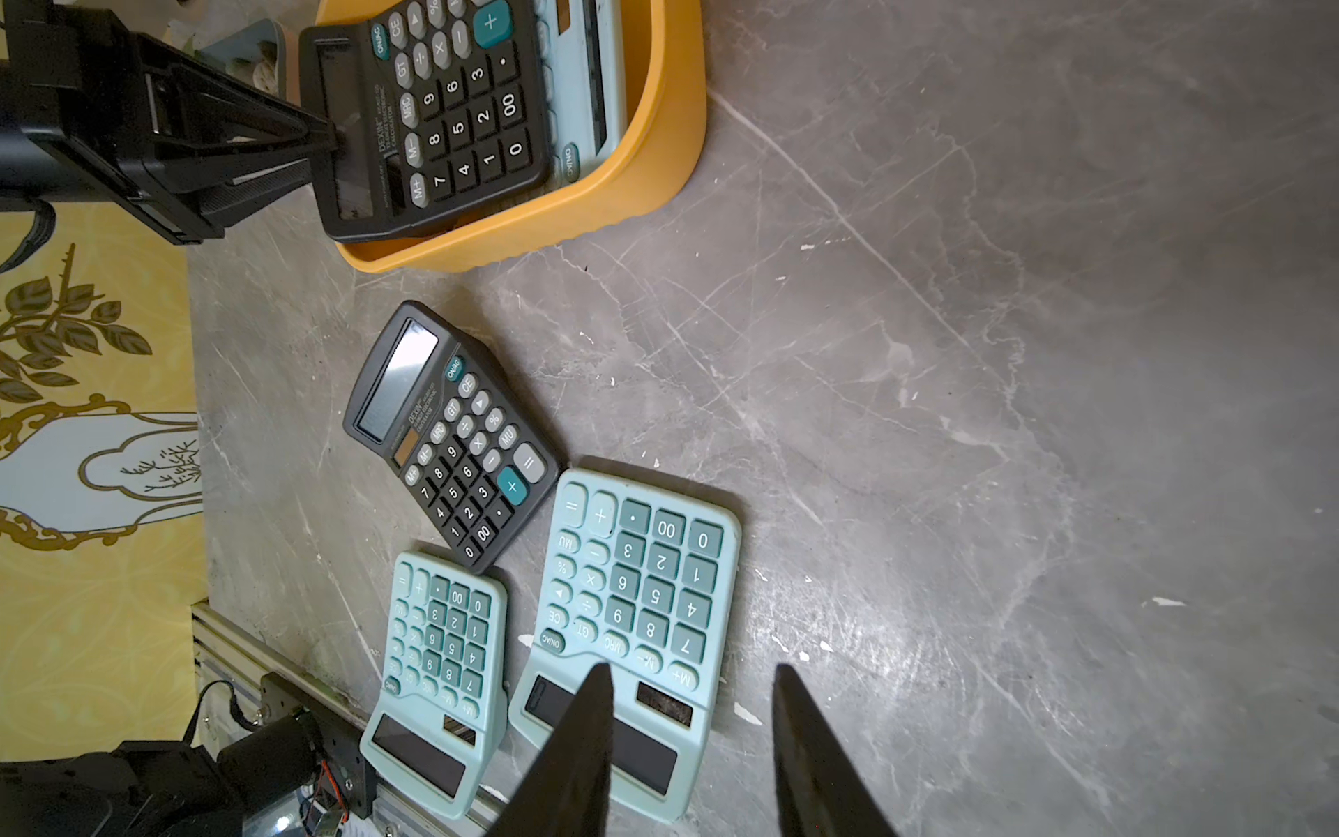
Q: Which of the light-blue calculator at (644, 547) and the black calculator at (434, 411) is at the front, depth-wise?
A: the light-blue calculator
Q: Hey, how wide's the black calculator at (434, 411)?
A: 15.3 centimeters
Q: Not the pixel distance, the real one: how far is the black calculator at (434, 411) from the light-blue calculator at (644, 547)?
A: 17.8 centimeters
